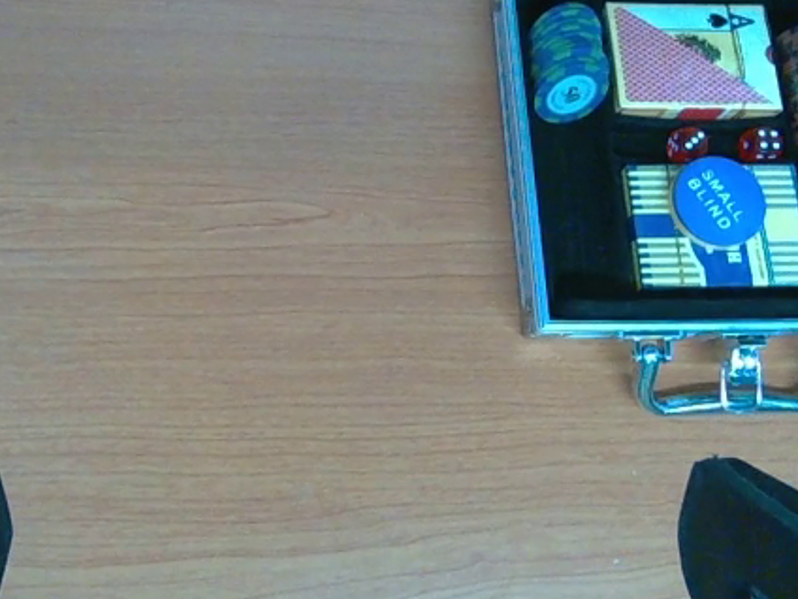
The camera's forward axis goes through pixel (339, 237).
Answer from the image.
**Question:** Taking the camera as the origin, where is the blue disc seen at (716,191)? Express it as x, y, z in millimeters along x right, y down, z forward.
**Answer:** [190, -23, 368]

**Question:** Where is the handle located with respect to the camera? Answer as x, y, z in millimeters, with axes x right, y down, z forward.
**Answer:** [200, 77, 361]

